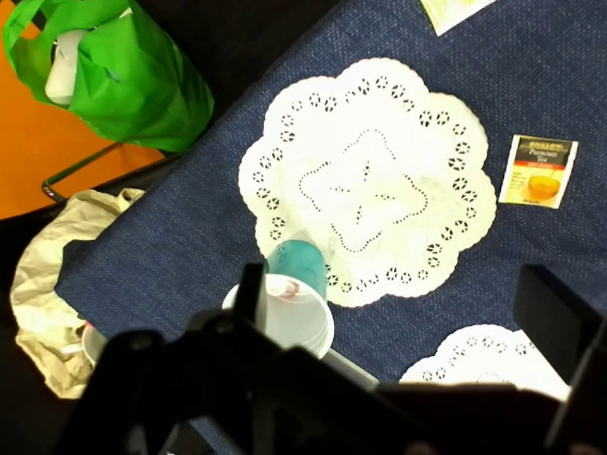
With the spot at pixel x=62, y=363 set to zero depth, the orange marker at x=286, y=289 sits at -35.0 centimetres.
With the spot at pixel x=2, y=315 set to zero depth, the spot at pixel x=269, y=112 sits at -25.2 centimetres.
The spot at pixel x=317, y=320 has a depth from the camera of 40.5 centimetres.
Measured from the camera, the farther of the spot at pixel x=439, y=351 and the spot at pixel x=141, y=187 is the spot at pixel x=141, y=187.
